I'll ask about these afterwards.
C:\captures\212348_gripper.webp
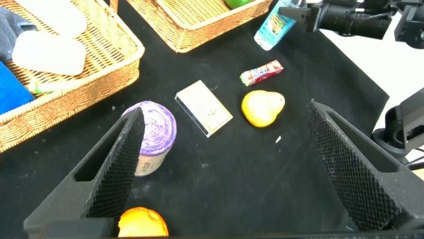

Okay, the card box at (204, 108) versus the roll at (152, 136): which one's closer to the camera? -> roll
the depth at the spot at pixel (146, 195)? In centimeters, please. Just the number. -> 30.2
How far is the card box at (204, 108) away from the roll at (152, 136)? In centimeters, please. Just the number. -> 17.1
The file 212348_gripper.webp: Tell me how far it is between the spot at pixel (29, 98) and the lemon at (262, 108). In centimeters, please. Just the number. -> 35.3
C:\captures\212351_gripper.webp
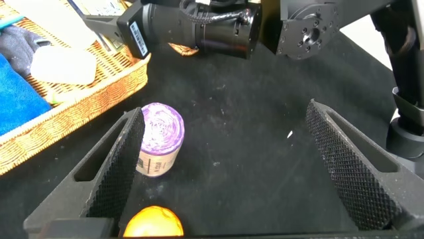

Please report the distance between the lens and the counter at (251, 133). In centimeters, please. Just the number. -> 41.1
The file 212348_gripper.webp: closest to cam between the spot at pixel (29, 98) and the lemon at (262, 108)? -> spot at pixel (29, 98)
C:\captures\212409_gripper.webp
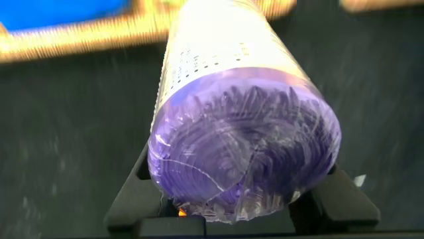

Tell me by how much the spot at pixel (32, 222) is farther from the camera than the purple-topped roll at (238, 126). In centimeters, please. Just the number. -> 22.1
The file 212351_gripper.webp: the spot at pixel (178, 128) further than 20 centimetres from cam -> Yes
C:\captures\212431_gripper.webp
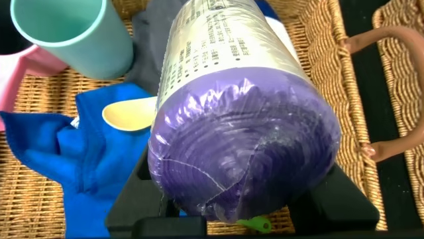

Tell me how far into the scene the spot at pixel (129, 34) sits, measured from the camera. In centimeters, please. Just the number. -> 24.9
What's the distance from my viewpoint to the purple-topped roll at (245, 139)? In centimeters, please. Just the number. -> 5.8
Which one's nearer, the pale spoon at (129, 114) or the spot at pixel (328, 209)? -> spot at pixel (328, 209)
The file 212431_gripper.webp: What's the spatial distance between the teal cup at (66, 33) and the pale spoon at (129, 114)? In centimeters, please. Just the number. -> 11.5
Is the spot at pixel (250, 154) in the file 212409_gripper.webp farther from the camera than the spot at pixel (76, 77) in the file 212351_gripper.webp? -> No
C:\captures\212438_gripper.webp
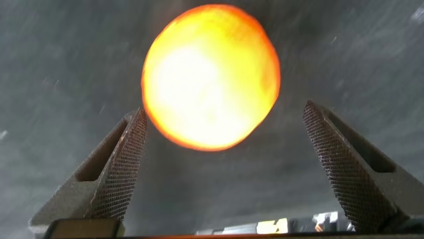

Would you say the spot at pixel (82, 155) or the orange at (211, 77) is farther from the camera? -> spot at pixel (82, 155)
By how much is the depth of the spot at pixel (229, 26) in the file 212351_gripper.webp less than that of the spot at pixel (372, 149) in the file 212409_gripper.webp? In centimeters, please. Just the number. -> 13.1
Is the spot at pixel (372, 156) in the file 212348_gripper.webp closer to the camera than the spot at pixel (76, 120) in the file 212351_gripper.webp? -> Yes
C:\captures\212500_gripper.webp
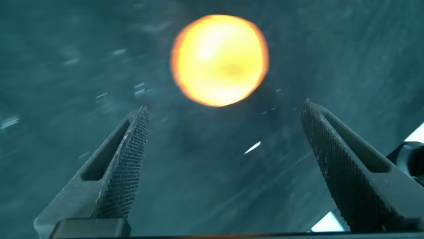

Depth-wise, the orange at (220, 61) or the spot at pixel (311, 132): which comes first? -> spot at pixel (311, 132)
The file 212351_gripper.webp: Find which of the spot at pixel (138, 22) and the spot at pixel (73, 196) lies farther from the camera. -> spot at pixel (138, 22)
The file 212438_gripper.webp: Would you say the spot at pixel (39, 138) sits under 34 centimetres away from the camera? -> Yes
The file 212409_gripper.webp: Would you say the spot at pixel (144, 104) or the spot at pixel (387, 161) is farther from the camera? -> spot at pixel (387, 161)
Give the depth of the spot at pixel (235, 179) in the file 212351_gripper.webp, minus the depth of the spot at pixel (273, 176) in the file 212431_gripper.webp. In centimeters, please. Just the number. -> 29.0
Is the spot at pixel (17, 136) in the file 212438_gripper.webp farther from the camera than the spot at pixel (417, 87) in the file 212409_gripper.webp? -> No
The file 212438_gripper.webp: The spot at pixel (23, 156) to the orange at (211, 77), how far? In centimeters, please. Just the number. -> 19.8
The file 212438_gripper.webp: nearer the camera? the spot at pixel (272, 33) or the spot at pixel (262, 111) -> spot at pixel (262, 111)
